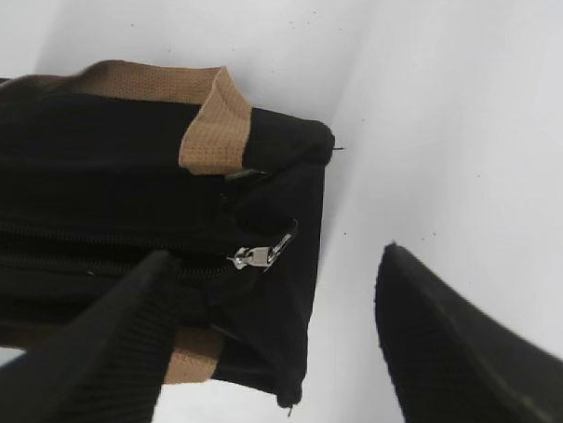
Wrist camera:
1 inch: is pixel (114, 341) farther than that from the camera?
Yes
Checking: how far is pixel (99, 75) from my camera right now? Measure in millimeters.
284 millimeters
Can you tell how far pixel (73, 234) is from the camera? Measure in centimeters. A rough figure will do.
19 centimeters
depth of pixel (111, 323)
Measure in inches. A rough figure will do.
3 inches
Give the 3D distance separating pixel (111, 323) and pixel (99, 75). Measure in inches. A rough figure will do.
9 inches
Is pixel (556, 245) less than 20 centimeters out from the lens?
No
